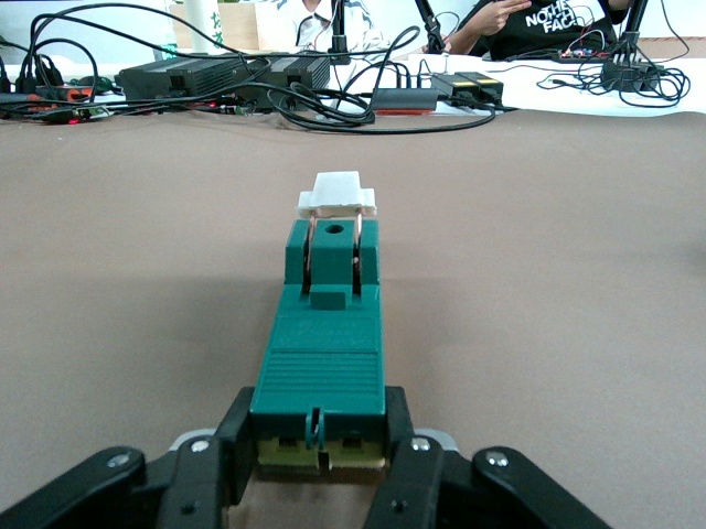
Compute the depth of the white slider located at x=337, y=195 in camera coordinates.
8.3 inches

depth of the surface at x=243, y=216
12.8 inches

What depth would a depth sensor at the camera report for the surface at x=207, y=219?
12.6 inches

From the camera's viewpoint, is the surface at x=215, y=377 closer in than the surface at x=662, y=196?
Yes

What is the distance between the camera and the surface at x=17, y=270?
10.4 inches

So how far away from us is the surface at x=633, y=468 in this picture?
5.7 inches

Work out how far the surface at x=360, y=331 is from the camera's viewpoint.
6.5 inches

